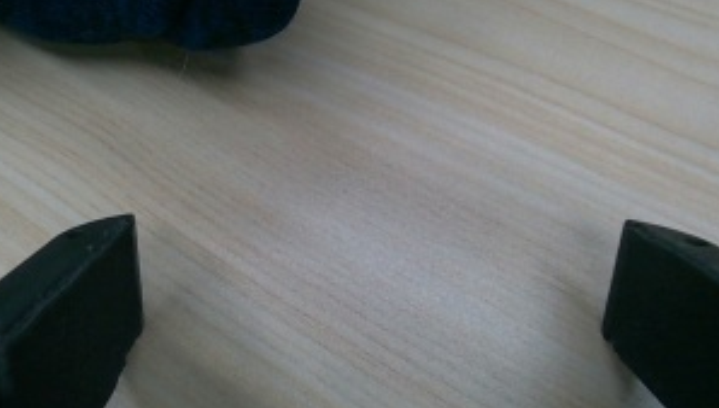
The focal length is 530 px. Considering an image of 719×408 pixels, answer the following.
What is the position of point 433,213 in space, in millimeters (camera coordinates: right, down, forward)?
(16, 2, 116)

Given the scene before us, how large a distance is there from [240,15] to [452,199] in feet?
0.205

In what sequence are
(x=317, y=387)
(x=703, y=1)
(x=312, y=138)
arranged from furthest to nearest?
(x=703, y=1), (x=312, y=138), (x=317, y=387)

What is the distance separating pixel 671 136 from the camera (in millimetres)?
129

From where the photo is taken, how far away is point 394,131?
124mm

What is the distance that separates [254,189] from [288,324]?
3.1 centimetres

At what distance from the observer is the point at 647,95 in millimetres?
134

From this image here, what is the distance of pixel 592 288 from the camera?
0.111 m

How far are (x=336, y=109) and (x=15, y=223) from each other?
0.076 m

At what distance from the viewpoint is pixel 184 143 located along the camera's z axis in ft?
0.391

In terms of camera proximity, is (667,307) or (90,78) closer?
(667,307)

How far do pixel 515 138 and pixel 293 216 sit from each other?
55 millimetres

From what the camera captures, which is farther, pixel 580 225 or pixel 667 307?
pixel 580 225

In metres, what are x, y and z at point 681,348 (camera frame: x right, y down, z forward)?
(0.044, 0.020, 0.075)

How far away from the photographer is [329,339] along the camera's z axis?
0.102 meters

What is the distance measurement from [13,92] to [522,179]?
0.406ft

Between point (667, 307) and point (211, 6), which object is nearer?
point (667, 307)

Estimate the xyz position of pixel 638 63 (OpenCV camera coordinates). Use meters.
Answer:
(0.071, -0.036, 0.138)

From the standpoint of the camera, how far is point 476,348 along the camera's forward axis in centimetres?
10.3

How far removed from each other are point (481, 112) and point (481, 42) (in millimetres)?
23

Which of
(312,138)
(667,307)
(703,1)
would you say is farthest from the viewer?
(703,1)

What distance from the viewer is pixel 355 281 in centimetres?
10.8

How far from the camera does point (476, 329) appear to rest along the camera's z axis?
0.105m
